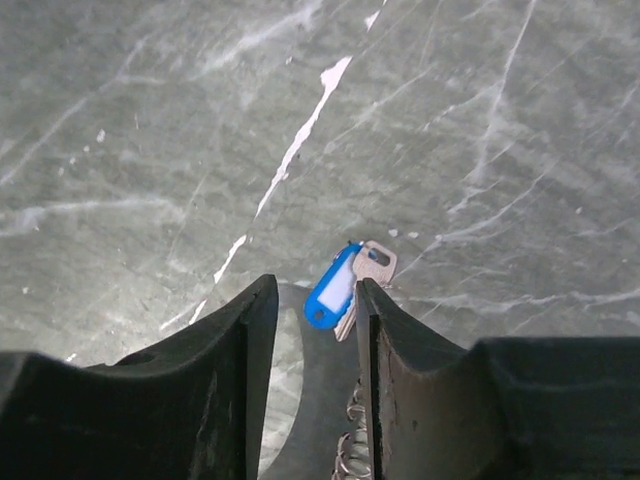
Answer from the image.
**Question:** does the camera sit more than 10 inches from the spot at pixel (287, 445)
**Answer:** no

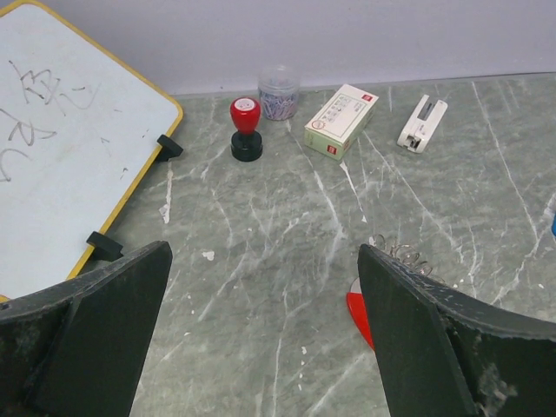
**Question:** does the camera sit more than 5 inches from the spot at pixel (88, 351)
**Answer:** no

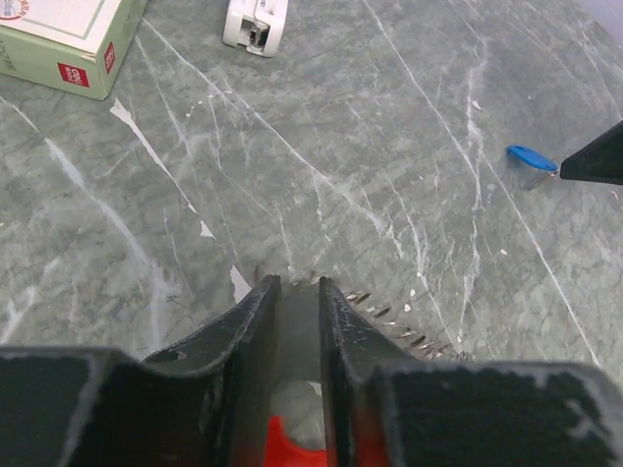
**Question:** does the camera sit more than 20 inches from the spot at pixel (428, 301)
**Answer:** no

